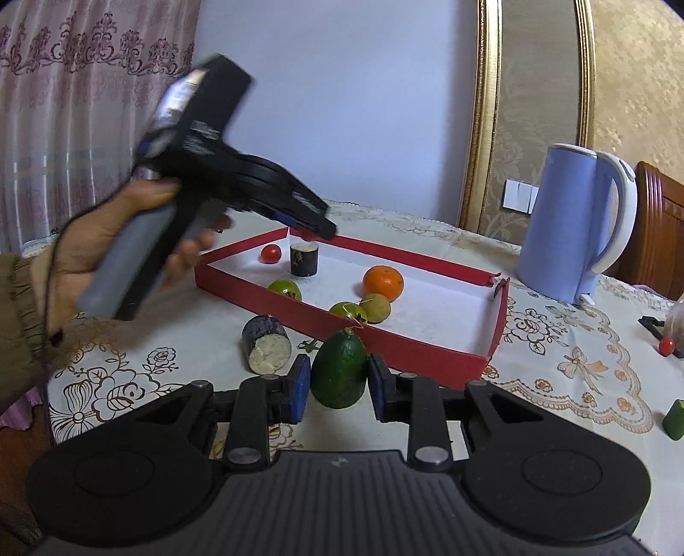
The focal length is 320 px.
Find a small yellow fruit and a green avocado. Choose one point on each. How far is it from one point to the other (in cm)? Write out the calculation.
Small yellow fruit: pixel (376, 306), depth ≈ 29.5 cm
Green avocado: pixel (338, 369), depth ≈ 13.2 cm
Gap in the image plane ≈ 3.9 cm
Depth gap = 29.5 - 13.2 = 16.3 cm
Total distance = sqrt(gap in the image plane^2 + depth gap^2) = sqrt(3.9^2 + 16.3^2) = 16.8 cm
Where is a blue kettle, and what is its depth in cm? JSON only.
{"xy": [568, 248], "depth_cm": 37.0}
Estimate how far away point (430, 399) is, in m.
0.081
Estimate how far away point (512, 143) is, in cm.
80.5
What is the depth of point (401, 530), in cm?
3.8
